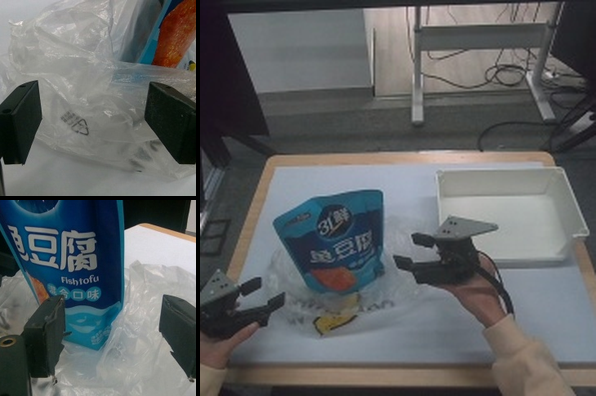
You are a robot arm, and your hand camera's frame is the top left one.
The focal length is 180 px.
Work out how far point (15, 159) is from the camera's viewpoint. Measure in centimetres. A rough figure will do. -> 7 cm
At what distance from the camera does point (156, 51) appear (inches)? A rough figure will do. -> 6 in
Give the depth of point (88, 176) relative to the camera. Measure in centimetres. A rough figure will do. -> 14 cm
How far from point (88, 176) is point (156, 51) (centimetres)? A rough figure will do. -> 12 cm
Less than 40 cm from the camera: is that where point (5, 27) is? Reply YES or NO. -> YES
